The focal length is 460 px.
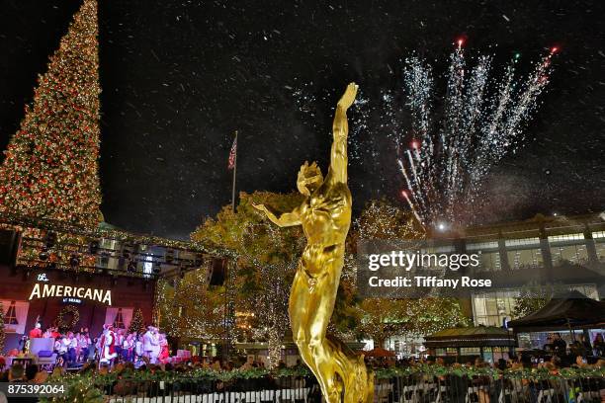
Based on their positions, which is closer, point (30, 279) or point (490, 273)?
point (30, 279)

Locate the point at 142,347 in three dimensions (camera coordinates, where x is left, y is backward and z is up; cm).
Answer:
(599, -1744, -548)

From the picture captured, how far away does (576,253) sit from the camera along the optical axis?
37.7m

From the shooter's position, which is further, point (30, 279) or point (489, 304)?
point (489, 304)

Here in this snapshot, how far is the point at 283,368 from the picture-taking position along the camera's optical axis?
10445 millimetres

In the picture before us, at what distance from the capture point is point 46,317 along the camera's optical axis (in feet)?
70.7

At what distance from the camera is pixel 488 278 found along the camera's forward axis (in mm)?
36719

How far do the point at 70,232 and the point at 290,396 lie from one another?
26.9 feet

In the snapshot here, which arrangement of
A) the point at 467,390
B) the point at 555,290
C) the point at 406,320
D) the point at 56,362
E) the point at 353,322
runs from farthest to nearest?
the point at 555,290, the point at 406,320, the point at 353,322, the point at 56,362, the point at 467,390

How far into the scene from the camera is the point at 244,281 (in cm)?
2073

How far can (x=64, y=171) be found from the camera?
20781 millimetres

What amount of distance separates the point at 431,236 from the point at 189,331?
20.9 metres

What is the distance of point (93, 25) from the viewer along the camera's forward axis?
22.7 metres

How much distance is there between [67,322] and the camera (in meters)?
22.2

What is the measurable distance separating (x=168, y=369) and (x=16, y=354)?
8.51 meters

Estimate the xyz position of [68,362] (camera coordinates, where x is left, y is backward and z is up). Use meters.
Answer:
(8.48, -16.84, -5.86)

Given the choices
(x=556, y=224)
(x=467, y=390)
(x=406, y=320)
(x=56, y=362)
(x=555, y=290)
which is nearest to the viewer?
(x=467, y=390)

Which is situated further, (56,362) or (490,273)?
(490,273)

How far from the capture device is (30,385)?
7016 millimetres

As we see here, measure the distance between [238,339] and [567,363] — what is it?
21503mm

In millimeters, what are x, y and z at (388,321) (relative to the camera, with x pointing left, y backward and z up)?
(-4609, -25031, -6474)

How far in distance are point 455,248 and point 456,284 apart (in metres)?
13.4

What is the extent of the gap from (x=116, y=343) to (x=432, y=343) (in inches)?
463
